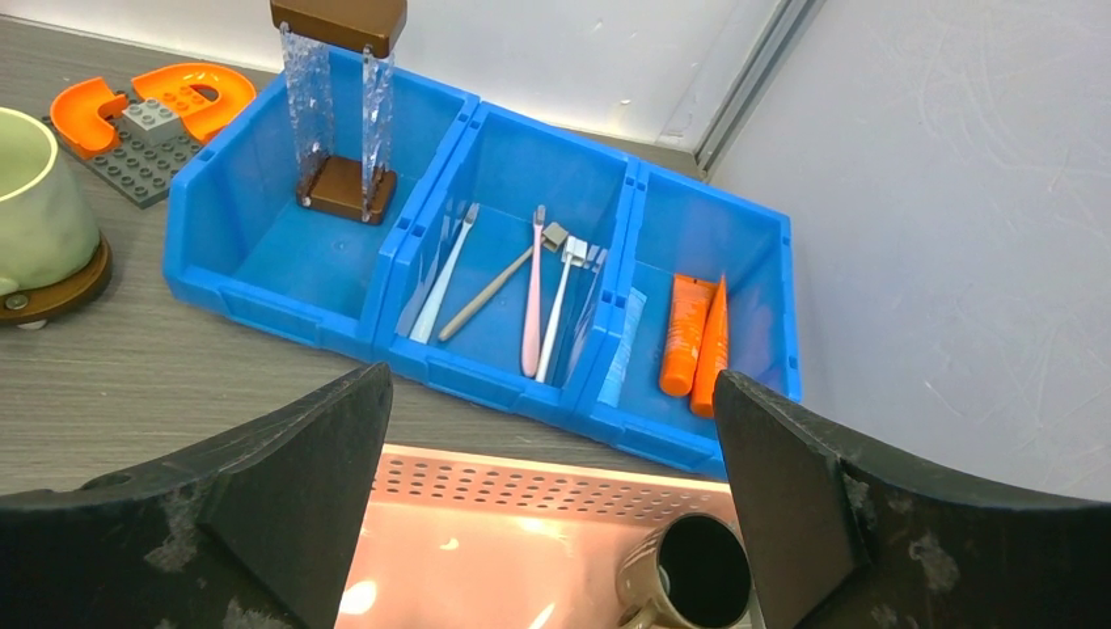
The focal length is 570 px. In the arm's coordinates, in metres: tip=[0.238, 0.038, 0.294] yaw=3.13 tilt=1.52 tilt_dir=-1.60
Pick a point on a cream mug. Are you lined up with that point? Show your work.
Cream mug: pixel (47, 223)
Where the gripper would land if it went straight down: (445, 590)
Error right in the picture ≈ -0.279 m
Error up in the picture ≈ 0.182 m
Picture right, in the arm's axes = (cos(yaw), sin(yaw)) = (cos(3.13), sin(3.13)) = (-1.000, 0.012)
Picture up, in the arm's axes = (-sin(yaw), cos(yaw)) = (-0.012, -1.000)
Move = error right · picture right + error up · picture up = -0.279 · (-1.000, 0.012) + 0.182 · (-0.012, -1.000) = (0.277, -0.185) m
New position = tip + move = (0.238, 0.038) + (0.277, -0.185) = (0.515, -0.147) m
Distance to move = √(0.277² + (-0.185)²) = 0.333 m
Lined up (within 0.02 m)? 0.333 ≥ 0.02, so no
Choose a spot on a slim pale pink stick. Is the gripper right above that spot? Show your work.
Slim pale pink stick: pixel (529, 341)
Where the gripper would land if it went straight down: (445, 590)
Error right in the picture ≈ 0.048 m
Error up in the picture ≈ 0.199 m
Picture right, in the arm's axes = (cos(yaw), sin(yaw)) = (cos(3.13), sin(3.13)) = (-1.000, 0.012)
Picture up, in the arm's axes = (-sin(yaw), cos(yaw)) = (-0.012, -1.000)
Move = error right · picture right + error up · picture up = 0.048 · (-1.000, 0.012) + 0.199 · (-0.012, -1.000) = (-0.050, -0.198) m
New position = tip + move = (0.238, 0.038) + (-0.050, -0.198) = (0.188, -0.160) m
Distance to move = √((-0.050)² + (-0.198)²) = 0.204 m
Lined up (within 0.02 m)? 0.204 ≥ 0.02, so no
